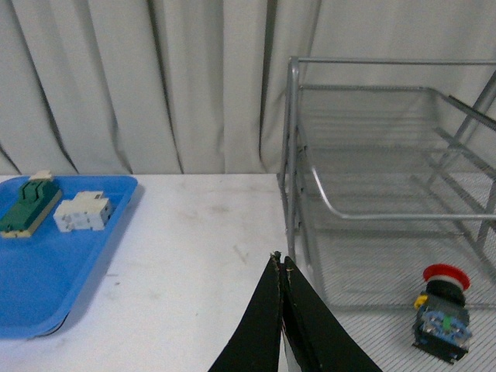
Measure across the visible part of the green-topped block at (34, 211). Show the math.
Real span ~ 5.8 cm
Endpoints: (18, 199), (44, 219)
Span in the image = sqrt((44 - 18)**2 + (219 - 199)**2) = 33 px
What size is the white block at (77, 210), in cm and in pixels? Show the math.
Real span ~ 8.4 cm
Endpoints: (55, 212), (110, 209)
Span in the image = sqrt((110 - 55)**2 + (212 - 209)**2) = 55 px
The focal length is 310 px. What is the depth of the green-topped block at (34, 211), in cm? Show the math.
Distance from the camera = focal length * real span / span in the image = 310 * 5.8 / 33 = 54.5 cm
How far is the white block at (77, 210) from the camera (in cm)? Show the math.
Distance from the camera = focal length * real span / span in the image = 310 * 8.4 / 55 = 47.3 cm
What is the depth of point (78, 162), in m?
0.628
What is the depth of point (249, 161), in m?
0.627
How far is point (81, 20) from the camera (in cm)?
46.9
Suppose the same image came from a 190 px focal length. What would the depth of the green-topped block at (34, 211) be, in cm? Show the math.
Distance from the camera = focal length * real span / span in the image = 190 * 5.8 / 33 = 33.4 cm
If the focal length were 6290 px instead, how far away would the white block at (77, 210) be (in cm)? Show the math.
Distance from the camera = focal length * real span / span in the image = 6290 * 8.4 / 55 = 960.7 cm
